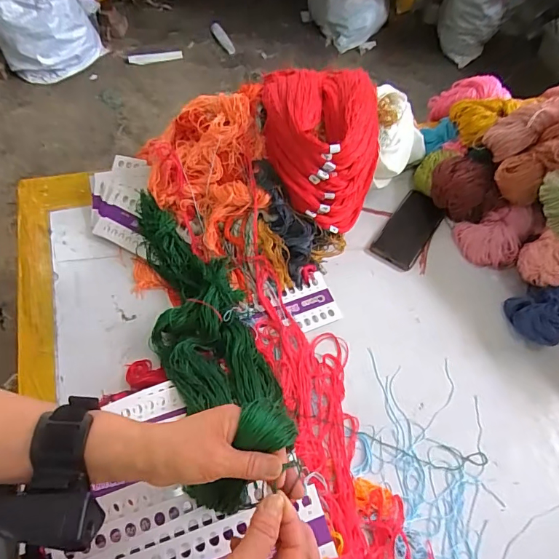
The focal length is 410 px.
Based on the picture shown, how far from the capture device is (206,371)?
502 mm

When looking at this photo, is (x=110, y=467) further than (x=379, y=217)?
No

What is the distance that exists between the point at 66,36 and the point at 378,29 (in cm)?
152.1

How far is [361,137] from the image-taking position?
0.62 metres

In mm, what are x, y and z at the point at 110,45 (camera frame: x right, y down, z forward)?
(-812, -1120, 2043)

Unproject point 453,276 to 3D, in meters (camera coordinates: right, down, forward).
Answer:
(0.289, -0.004, 0.678)

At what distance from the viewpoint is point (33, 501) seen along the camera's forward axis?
0.27m

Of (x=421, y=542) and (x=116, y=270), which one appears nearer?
(x=421, y=542)

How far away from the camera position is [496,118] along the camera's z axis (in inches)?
28.29

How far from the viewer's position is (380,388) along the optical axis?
0.56 m

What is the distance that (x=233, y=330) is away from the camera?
562mm

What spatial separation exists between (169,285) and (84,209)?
220 millimetres

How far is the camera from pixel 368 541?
0.45 m

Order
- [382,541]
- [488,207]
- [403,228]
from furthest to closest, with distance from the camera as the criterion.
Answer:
[403,228] > [488,207] > [382,541]

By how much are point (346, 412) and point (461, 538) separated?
0.20m

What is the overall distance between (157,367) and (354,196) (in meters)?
0.40

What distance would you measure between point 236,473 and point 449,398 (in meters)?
0.39

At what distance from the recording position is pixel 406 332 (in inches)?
24.12

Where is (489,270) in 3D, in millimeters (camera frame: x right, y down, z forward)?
(352, -14, 687)

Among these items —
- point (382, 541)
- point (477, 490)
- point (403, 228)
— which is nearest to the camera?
point (382, 541)

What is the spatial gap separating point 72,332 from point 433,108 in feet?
2.75

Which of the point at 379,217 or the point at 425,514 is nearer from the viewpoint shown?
the point at 425,514

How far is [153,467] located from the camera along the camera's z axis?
0.919 ft
